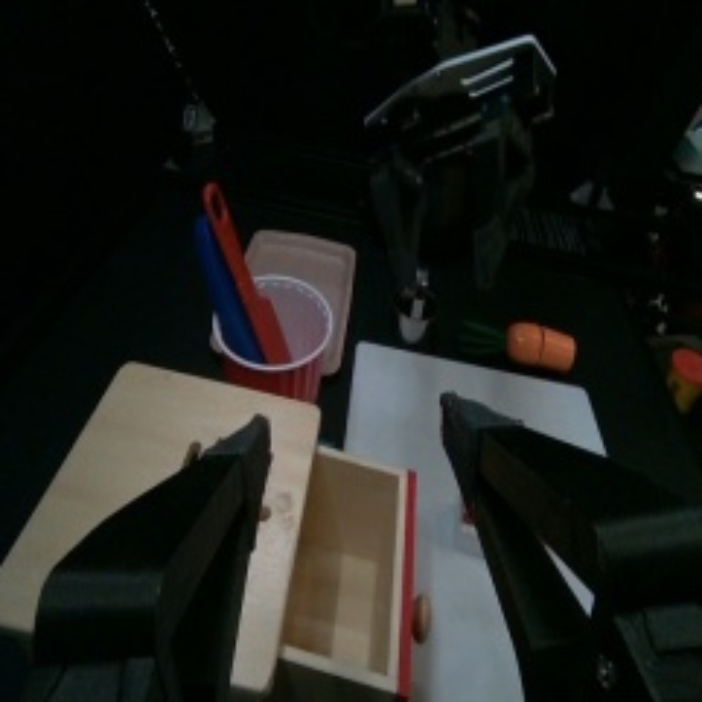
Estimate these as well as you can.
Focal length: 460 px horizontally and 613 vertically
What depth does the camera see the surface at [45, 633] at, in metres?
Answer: About 0.068 m
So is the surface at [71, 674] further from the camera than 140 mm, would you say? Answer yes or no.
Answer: No
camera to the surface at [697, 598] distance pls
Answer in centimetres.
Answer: About 7.2 cm
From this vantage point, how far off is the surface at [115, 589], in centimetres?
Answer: About 7.0 cm
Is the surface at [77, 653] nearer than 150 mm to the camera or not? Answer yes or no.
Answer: Yes
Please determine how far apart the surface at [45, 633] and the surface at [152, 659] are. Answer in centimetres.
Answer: About 1.7 cm
